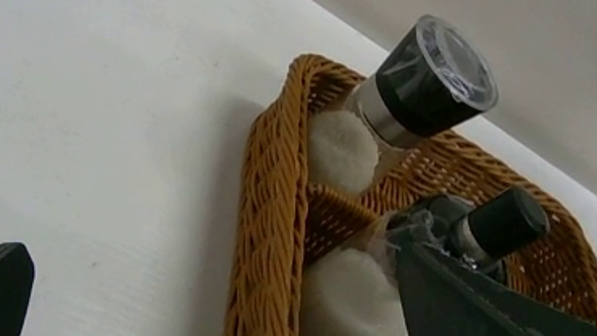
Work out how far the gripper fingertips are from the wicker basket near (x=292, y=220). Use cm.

Around 16.9 cm to the wicker basket near (x=292, y=220).

